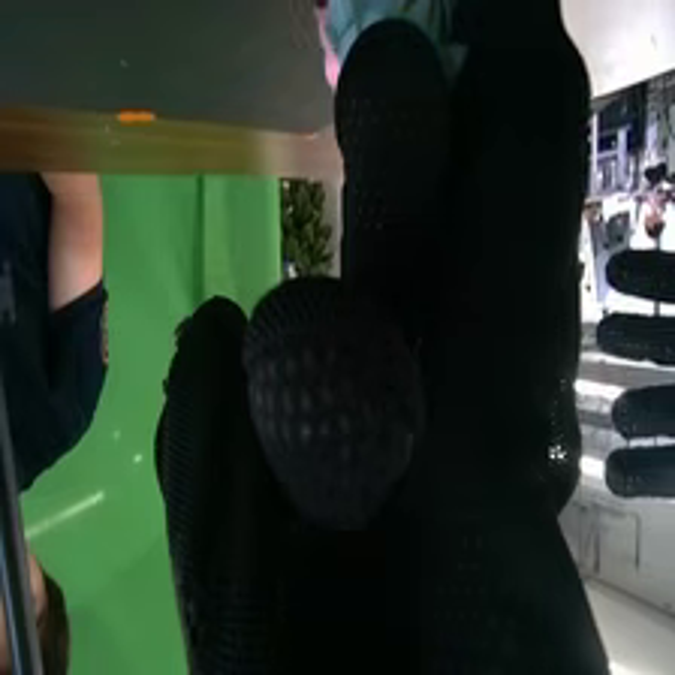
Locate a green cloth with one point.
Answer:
(197,227)

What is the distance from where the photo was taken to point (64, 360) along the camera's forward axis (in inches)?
23.13

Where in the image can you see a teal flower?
(396, 16)
